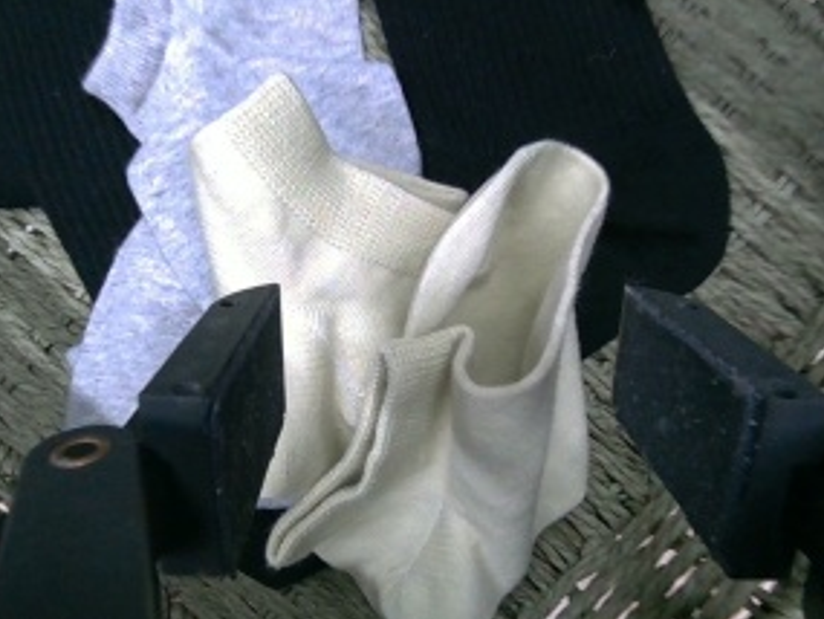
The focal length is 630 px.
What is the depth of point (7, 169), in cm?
17.3
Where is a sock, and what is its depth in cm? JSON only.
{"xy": [530, 59], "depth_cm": 17.3}
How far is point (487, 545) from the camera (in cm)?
15.0
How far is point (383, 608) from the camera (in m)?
0.17
